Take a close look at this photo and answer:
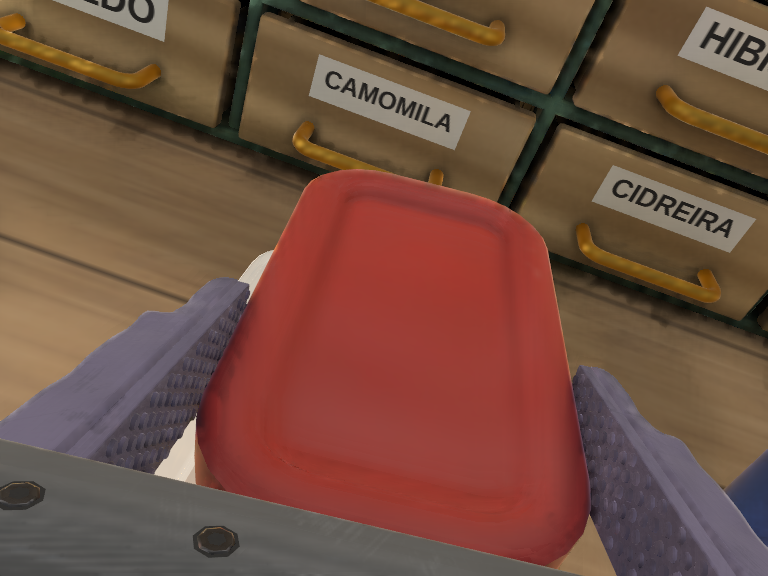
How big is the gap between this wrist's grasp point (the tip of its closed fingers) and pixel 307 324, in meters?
0.03

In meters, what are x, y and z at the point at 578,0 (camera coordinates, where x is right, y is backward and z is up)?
(0.119, -0.379, 0.176)

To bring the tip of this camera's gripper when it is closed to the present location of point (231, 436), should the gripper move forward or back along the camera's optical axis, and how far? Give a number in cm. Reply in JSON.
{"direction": "back", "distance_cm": 4.5}

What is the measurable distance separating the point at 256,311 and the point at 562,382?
9.0 cm

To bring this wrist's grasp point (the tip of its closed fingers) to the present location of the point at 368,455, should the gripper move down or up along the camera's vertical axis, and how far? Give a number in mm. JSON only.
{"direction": "down", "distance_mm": 19}

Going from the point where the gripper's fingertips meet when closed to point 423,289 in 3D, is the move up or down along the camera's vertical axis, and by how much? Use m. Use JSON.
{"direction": "up", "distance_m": 0.021}

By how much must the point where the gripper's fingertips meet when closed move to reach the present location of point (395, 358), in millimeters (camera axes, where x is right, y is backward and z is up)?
(-3, 7, 1)

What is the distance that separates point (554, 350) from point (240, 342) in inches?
3.69

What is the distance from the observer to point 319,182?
243mm

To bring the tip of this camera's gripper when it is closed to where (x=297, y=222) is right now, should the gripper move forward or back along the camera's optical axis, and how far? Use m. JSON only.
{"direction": "forward", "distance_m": 0.032}

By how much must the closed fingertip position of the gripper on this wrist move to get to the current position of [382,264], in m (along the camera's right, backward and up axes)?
(-0.007, -0.030, 0.030)

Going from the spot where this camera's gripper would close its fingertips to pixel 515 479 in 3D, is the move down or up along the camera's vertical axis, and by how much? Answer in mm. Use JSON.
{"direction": "down", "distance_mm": 25}

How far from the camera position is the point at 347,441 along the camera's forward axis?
0.494ft

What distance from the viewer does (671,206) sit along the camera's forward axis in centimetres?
44.2

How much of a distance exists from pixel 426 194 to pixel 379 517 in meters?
0.15

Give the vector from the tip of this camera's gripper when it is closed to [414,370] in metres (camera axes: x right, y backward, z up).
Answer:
(0.002, 0.009, -0.002)

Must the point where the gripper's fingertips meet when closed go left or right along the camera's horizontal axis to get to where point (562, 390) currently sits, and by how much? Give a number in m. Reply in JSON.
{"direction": "right", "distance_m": 0.044}

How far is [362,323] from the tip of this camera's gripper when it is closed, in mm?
17

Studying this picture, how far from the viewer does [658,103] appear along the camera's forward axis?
0.41 metres

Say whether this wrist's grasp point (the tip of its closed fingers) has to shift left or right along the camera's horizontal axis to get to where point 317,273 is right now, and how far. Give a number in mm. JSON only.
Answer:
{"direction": "left", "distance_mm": 28}
